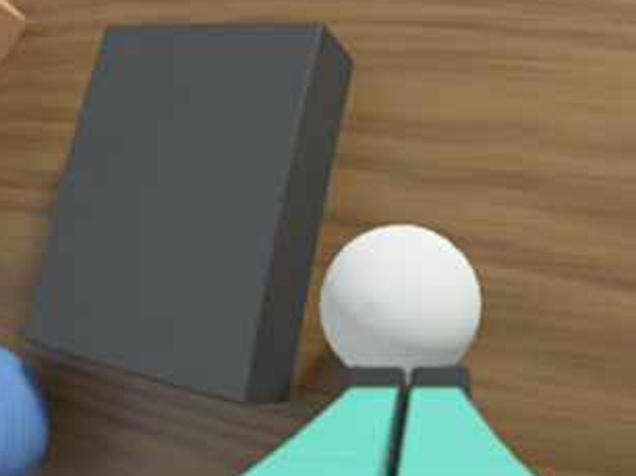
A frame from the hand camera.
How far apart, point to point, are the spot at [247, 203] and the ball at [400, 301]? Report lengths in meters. 0.058 meters
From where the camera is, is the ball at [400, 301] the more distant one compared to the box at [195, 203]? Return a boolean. False
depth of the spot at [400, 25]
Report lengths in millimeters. 226 millimeters
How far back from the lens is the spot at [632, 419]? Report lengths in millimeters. 175 millimeters
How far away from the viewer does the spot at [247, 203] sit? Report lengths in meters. 0.199 meters
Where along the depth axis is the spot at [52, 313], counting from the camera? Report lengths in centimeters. 22.0 centimeters
